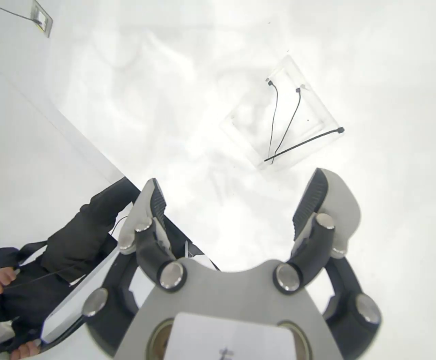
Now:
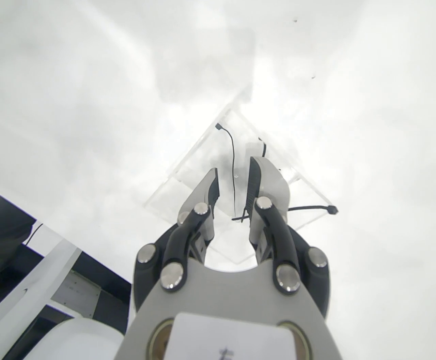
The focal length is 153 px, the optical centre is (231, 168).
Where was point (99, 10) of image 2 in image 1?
[170, 47]
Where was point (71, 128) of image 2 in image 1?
[155, 115]
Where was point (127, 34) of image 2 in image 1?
[183, 56]
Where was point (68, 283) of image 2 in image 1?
hidden
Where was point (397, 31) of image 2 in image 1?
[335, 8]
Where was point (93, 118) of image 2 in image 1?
[166, 106]
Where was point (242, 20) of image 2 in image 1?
[239, 31]
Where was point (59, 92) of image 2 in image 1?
[151, 95]
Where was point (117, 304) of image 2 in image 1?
hidden
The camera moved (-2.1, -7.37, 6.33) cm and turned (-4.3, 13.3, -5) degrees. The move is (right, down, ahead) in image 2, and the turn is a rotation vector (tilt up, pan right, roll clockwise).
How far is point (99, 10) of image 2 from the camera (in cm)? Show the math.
In image 1: (170, 47)
Lens distortion: small
Without the rotation = (170, 47) rotated by (4.3, -13.3, 5) degrees = (132, 1)
Parallax in x = 132 - 99 = 33 px
Pixels from centre = 132 - 231 = -99 px
Depth = (focal length * move right - pixels from centre * move ahead) / parallax = (153 * (-2.1) - (-99) * 6.33) / 33 = (-321.3 - (-626.67)) / 33 = 305.37 / 33 = 9.3 cm
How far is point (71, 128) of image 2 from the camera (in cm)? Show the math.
In image 1: (155, 115)
Lens distortion: small
Without the rotation = (155, 115) rotated by (4.3, -13.3, 5) degrees = (107, 82)
Parallax in y = 82 - 128 = -46 px
Pixels from centre = 82 - 168 = -86 px
Depth = (focal length * move down - pixels from centre * move ahead) / parallax = (153 * (-7.37) - (-86) * 6.33) / (-46) = (-1127.61 - (-544.38)) / (-46) = -583.23 / (-46) = 12.7 cm
